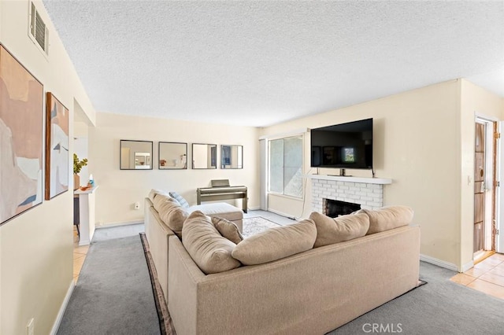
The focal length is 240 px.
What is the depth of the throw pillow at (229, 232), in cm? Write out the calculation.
Edges: (211, 219), (243, 238)
True size ≈ 28.9 cm
Apparent size = √((243 - 211)² + (238 - 219)²) = 37 px
Depth = focal length × true size / apparent size = 240 × 28.9 / 37 = 187.5 cm
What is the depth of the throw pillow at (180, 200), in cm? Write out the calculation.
Edges: (170, 191), (188, 208)
True size ≈ 40.5 cm
Apparent size = √((188 - 170)² + (208 - 191)²) = 25 px
Depth = focal length × true size / apparent size = 240 × 40.5 / 25 = 388.8 cm
